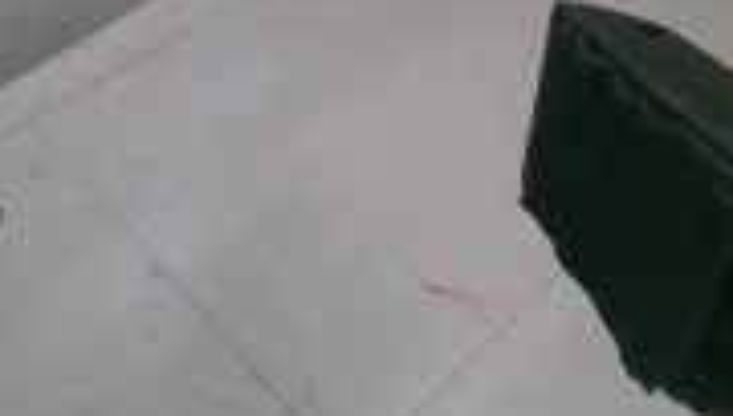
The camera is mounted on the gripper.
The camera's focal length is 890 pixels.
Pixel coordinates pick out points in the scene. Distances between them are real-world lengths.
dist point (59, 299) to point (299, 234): 1.9in
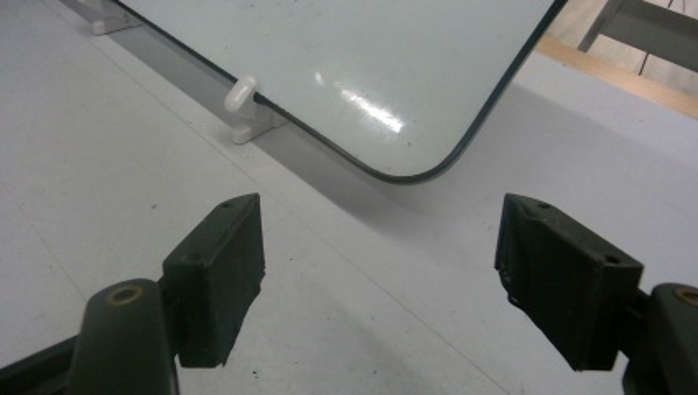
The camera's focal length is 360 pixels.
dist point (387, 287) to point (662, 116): 11.4in
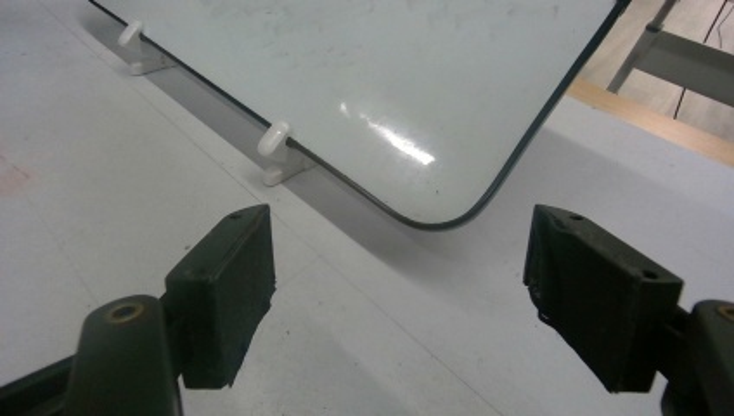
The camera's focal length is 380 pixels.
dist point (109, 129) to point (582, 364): 12.2in
